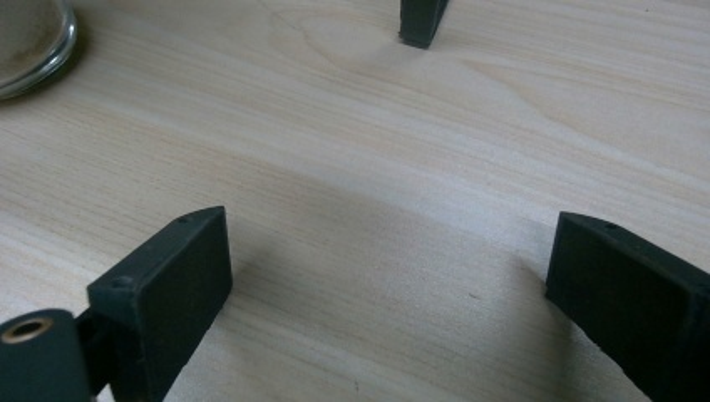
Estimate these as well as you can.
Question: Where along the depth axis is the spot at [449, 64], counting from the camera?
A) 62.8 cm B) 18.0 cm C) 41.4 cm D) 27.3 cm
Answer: B

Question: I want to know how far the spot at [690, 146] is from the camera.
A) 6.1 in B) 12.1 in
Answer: A

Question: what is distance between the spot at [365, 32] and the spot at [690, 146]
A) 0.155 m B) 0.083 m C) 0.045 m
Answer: A

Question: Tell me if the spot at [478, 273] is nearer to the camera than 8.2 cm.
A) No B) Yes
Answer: A

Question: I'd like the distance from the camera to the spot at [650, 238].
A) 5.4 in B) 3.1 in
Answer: A

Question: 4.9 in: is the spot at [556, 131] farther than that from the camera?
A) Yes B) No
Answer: A

